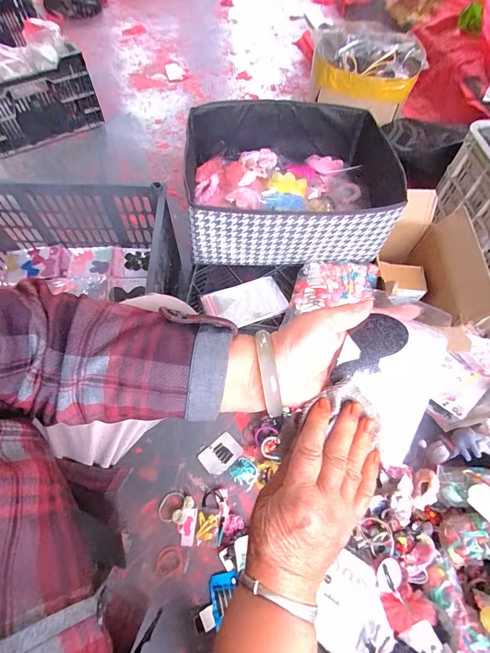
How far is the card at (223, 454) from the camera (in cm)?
73.2
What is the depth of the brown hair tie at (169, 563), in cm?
63.8
